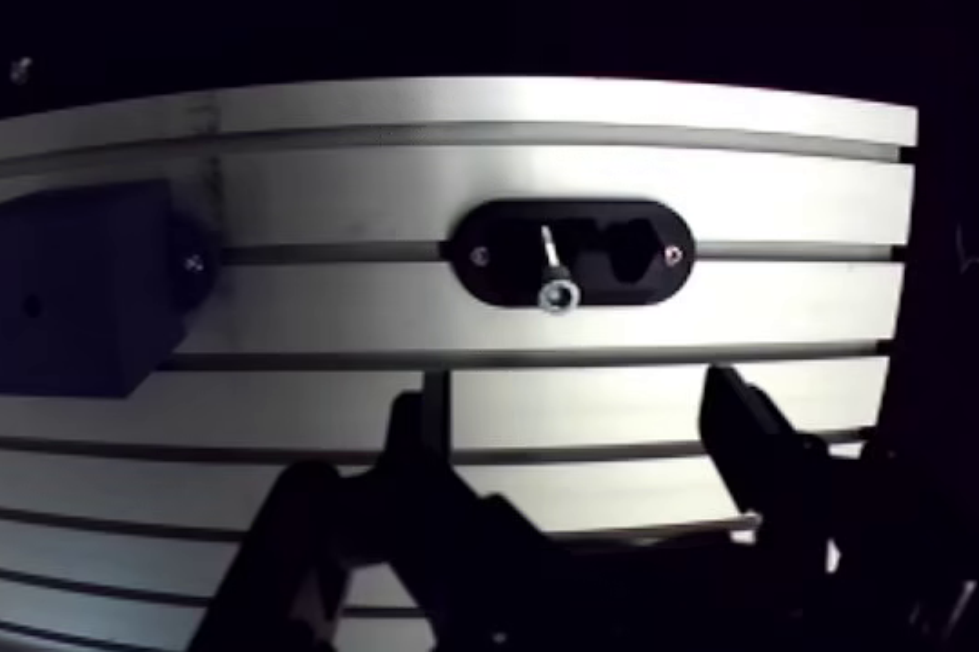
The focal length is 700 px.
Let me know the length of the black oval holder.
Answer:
10.9 centimetres.
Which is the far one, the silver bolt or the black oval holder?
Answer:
The black oval holder.
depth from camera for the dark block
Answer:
23.2 centimetres.
